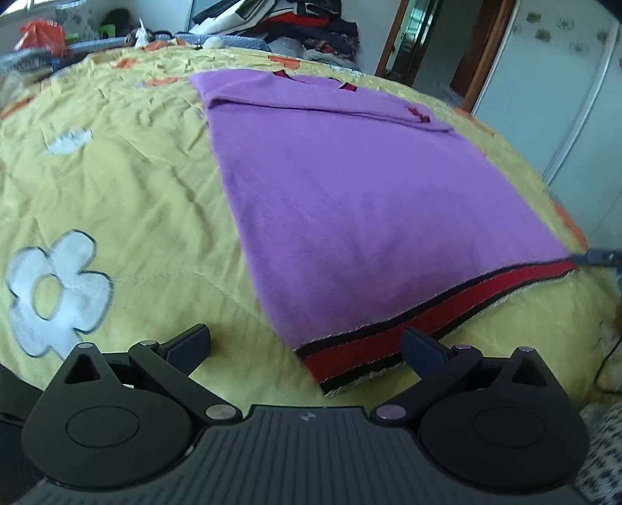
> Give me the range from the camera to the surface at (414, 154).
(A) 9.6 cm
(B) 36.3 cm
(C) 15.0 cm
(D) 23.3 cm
B
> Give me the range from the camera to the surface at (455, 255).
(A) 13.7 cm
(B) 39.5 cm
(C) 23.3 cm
C
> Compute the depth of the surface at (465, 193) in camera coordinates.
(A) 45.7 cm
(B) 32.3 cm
B
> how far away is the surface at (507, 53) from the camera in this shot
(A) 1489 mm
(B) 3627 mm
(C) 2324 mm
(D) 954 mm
D
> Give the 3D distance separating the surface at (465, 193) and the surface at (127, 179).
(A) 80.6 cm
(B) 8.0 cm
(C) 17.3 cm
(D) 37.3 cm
D
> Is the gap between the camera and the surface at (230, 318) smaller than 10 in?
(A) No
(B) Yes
B
